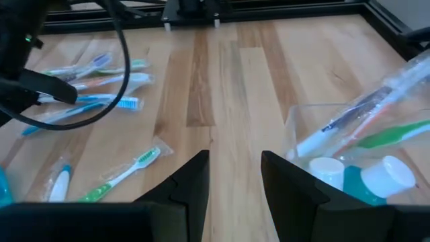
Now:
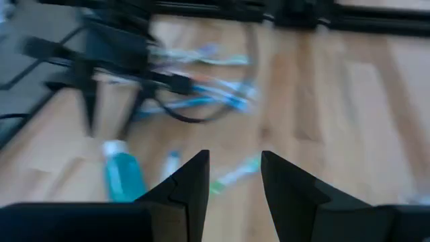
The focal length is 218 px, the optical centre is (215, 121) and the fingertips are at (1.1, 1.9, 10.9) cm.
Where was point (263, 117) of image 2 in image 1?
[158, 113]
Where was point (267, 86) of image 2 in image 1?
[164, 83]
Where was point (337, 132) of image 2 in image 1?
[228, 112]
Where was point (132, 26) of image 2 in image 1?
out of view
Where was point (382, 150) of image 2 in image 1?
[266, 119]
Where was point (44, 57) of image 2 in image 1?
out of view
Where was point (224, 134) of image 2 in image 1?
[117, 137]
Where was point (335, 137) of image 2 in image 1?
[226, 117]
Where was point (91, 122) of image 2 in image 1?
out of view
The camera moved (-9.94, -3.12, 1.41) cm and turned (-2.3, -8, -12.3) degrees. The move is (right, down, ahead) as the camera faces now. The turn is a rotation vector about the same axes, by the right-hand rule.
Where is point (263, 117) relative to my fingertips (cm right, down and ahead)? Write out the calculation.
Match in image 1: (158, 113)
Lens distortion: small
Corrected for the turn = (158, 113) rotated by (2.3, 8, 12.3) degrees = (193, 96)
Disparity in x = 193 - 263 = -70 px
Pixels from centre = 193 - 215 = -22 px
Depth = (focal length × move right - pixels from centre × move ahead) / disparity = (218 × (-9.94) - (-22) × 1.41) / (-70) = (-2166.92 - (-31.02)) / (-70) = -2135.9 / (-70) = 30.5 cm
Right of the camera = (x - centre x) × depth / focal length = (263 - 215) × 30.5 / 218 = 6.7 cm
Down from the camera = (y - centre y) × depth / focal length = (117 - 121) × 30.5 / 218 = -0.6 cm
Offset = (right, down, depth) - fingertips = (6.7, -0.6, 30.5) - (1.1, 1.9, 10.9) = (5.6, -2.5, 19.6) cm
Is that point where the fingertips would close? no
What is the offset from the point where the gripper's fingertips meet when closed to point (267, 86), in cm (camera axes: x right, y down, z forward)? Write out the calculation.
Match in image 1: (164, 83)
Lens distortion: small
Corrected for the turn = (164, 83) rotated by (2.3, 8, 12.3) degrees = (205, 68)
Disparity in x = 205 - 267 = -62 px
Pixels from centre = 205 - 215 = -10 px
Depth = (focal length × move right - pixels from centre × move ahead) / disparity = (218 × (-9.94) - (-10) × 1.41) / (-62) = (-2166.92 - (-14.1)) / (-62) = -2152.82 / (-62) = 34.7 cm
Right of the camera = (x - centre x) × depth / focal length = (267 - 215) × 34.7 / 218 = 8.3 cm
Down from the camera = (y - centre y) × depth / focal length = (86 - 121) × 34.7 / 218 = -5.6 cm
Offset = (right, down, depth) - fingertips = (8.3, -5.6, 34.7) - (1.1, 1.9, 10.9) = (7.2, -7.5, 23.8) cm
Is that point where the fingertips would close? no
